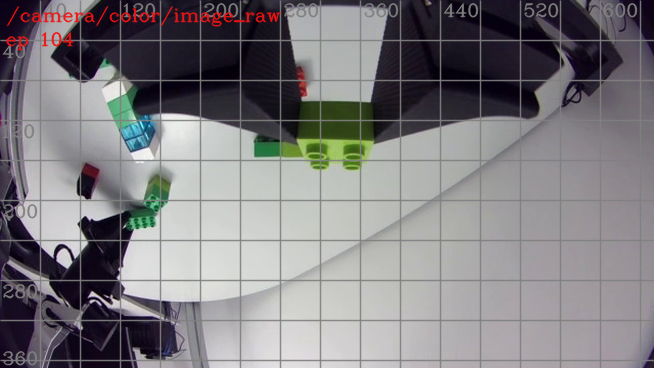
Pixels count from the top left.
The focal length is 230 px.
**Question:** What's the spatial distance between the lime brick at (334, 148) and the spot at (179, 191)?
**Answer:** 332 mm

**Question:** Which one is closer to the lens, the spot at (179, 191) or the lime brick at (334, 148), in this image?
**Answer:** the lime brick at (334, 148)

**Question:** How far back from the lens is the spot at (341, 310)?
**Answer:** 662 mm

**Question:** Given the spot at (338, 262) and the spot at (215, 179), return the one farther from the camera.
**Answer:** the spot at (338, 262)

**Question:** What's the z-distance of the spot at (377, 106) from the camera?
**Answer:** 90 mm

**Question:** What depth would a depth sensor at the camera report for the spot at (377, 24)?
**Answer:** 204 mm

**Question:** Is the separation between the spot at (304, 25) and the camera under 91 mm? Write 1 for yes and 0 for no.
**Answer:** 0

